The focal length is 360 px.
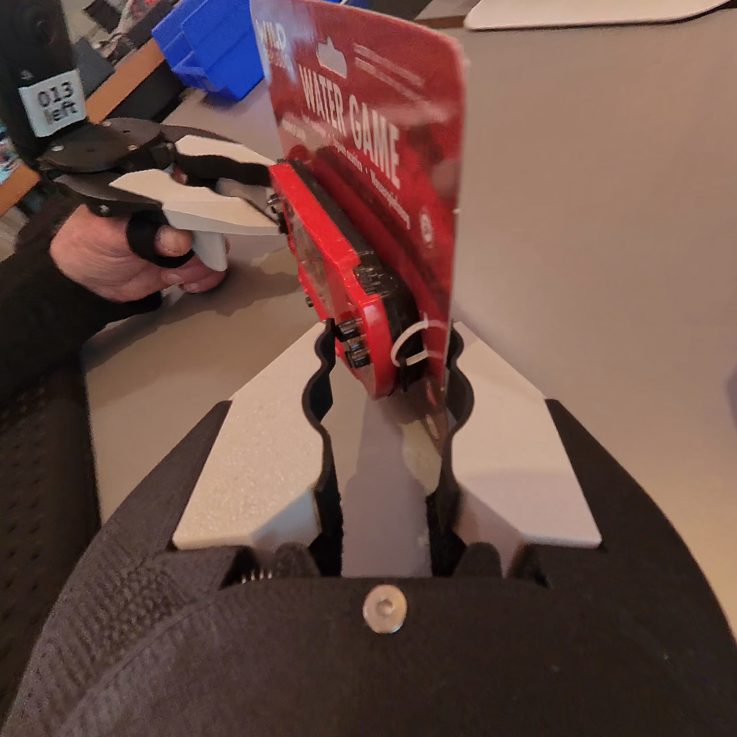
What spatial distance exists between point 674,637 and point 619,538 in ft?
0.046

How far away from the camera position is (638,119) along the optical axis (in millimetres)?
194

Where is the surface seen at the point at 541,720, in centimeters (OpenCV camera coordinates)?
(1.9, 3.9, 4.1)

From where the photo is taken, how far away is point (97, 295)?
332 millimetres

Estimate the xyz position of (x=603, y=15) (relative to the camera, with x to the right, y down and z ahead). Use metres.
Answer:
(0.168, -0.252, 0.241)

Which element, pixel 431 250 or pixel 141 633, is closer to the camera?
pixel 141 633

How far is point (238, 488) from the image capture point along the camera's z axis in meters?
0.072

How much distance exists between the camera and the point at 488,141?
24.8 cm

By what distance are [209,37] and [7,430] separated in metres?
0.541

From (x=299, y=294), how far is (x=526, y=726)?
0.863ft

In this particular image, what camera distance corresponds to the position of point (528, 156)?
0.223 metres

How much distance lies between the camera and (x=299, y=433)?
84mm

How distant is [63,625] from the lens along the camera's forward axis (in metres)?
0.055

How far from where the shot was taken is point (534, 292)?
0.181m

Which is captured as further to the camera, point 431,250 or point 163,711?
point 431,250

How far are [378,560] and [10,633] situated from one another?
22.8 cm

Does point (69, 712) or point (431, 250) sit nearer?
point (69, 712)

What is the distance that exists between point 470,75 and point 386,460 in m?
0.324

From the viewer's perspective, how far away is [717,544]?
0.111m

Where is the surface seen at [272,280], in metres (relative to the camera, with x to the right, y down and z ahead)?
(-0.077, -0.073, 0.302)
